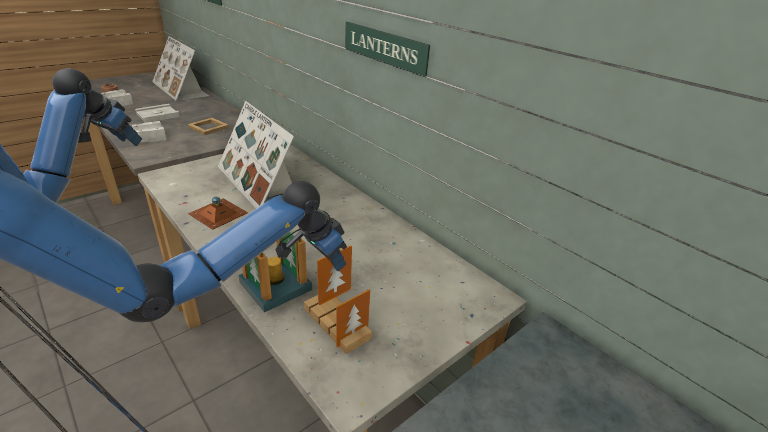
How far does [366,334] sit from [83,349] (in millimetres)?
1701

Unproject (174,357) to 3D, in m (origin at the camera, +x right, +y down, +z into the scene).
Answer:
(-0.978, 0.661, 2.035)

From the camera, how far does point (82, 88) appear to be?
1022 mm

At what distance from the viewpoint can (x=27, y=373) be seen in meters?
1.918

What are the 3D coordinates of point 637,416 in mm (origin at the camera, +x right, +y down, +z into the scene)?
(563, 446, 969)

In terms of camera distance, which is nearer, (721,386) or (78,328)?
(721,386)

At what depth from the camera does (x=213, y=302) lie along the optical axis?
92.38 inches

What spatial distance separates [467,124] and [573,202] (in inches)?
14.30

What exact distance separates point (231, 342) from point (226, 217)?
885 millimetres

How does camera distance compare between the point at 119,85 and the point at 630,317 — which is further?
the point at 119,85

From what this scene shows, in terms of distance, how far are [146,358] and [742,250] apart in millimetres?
2226

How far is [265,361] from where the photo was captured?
2.048 meters

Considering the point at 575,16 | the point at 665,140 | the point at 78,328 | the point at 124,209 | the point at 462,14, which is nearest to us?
the point at 665,140

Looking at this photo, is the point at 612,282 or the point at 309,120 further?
the point at 309,120

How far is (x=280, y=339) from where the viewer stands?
1089 mm

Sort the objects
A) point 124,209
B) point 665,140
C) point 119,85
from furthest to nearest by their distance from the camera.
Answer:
point 124,209 > point 119,85 > point 665,140

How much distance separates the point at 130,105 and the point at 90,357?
51.64 inches

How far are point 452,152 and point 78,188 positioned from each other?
2964 millimetres

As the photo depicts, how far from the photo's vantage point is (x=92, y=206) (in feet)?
10.001

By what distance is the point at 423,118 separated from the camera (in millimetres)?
1360

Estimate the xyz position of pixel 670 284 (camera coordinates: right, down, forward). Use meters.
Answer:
(0.621, 0.149, 0.945)

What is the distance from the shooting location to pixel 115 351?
6.704ft

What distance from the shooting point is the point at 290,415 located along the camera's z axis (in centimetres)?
182.8
